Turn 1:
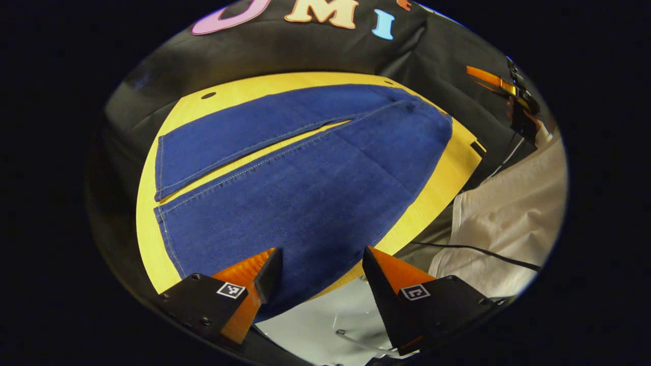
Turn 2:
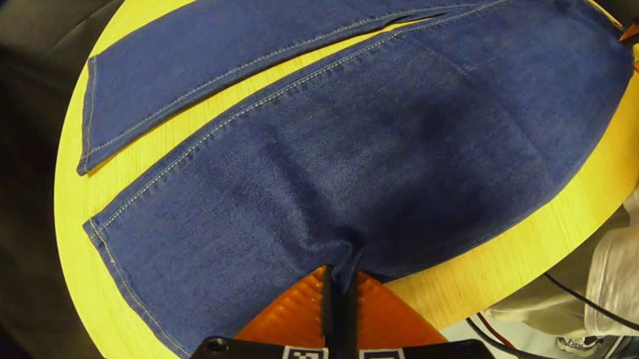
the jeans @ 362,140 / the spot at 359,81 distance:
5.2 cm
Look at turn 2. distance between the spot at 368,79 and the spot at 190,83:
14.7 cm
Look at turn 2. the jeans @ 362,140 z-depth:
16.3 cm
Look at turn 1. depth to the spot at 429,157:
28.0 cm
